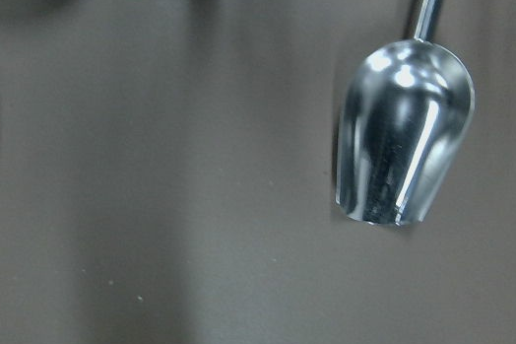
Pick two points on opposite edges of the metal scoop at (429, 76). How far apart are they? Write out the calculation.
Actual size ≈ 8.3 cm
Edge pixels: (374, 53), (474, 96)
Size in pixels = √((474 − 374)² + (96 − 53)²) = 109 px
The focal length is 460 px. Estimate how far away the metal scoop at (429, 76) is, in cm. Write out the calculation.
Distance = focal length × actual size ÷ size in pixels = 460 × 8.3 ÷ 109 = 35.0 cm
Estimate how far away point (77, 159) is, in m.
0.371
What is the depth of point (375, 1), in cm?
38.0
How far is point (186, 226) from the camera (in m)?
0.374
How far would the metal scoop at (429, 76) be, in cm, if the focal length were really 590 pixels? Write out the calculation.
Distance = focal length × actual size ÷ size in pixels = 590 × 8.3 ÷ 109 = 44.9 cm
